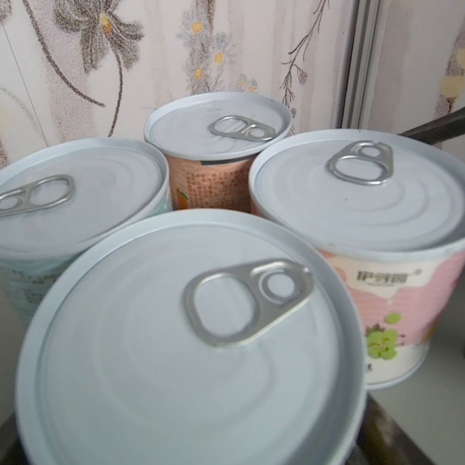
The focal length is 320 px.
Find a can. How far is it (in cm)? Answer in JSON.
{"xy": [189, 373], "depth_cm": 6.5}
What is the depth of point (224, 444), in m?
0.056
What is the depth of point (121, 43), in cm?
35.9
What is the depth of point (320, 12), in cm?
56.0
